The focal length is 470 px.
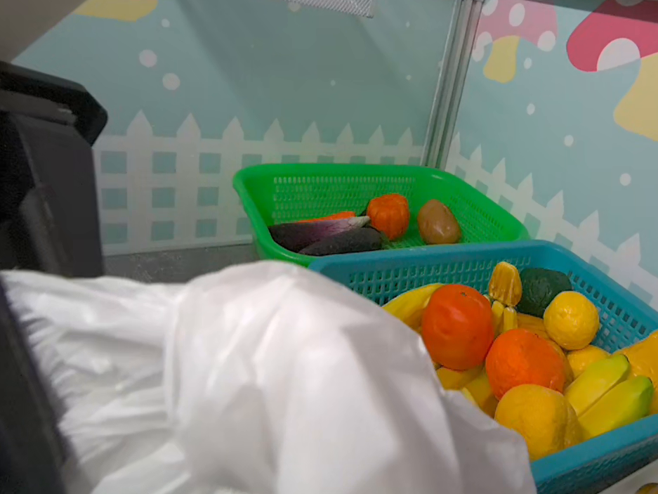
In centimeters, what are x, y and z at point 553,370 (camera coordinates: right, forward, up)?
(20.4, 41.2, -10.3)

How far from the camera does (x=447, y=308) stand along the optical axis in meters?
0.451

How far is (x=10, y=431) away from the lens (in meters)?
0.086

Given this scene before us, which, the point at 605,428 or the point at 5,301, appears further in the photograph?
the point at 605,428

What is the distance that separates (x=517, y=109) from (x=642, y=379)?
419 mm

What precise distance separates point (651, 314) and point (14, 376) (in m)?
0.551

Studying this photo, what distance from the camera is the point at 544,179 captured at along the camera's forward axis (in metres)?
0.639

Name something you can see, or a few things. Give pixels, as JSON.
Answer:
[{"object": "bag", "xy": [282, 410]}]

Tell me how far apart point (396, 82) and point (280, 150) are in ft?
0.721

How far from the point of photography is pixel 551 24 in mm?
604

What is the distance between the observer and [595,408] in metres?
0.400

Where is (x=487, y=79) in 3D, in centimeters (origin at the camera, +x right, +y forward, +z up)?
(26.4, 72.6, 26.1)

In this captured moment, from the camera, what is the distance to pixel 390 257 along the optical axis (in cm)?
50.2

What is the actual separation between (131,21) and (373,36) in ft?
1.092

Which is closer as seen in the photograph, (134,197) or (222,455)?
(222,455)

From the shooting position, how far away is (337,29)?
68.5 centimetres

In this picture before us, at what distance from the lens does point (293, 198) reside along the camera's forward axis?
2.383 feet

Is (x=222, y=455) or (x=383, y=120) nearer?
(x=222, y=455)
